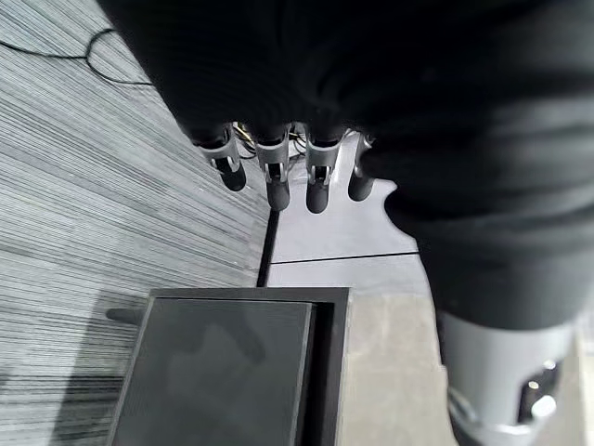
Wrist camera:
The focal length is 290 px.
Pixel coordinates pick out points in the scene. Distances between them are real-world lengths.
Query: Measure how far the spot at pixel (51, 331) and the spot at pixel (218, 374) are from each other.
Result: 428 mm
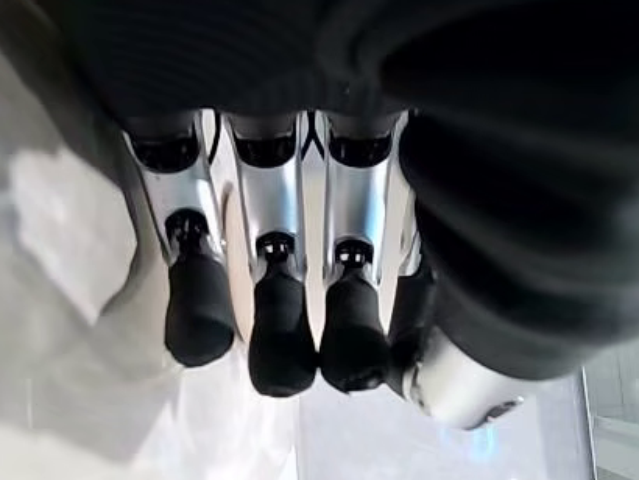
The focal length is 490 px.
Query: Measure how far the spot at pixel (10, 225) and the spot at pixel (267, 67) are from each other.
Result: 62 mm
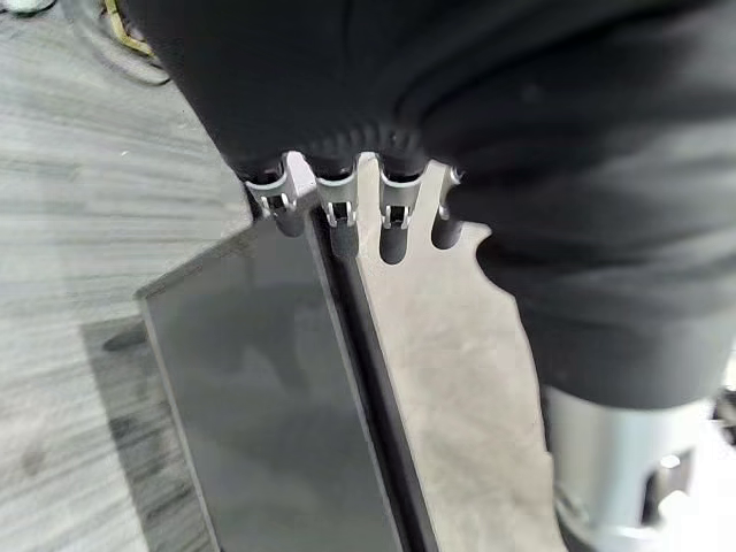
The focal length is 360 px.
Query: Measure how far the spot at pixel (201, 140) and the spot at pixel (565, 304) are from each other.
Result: 1029 mm
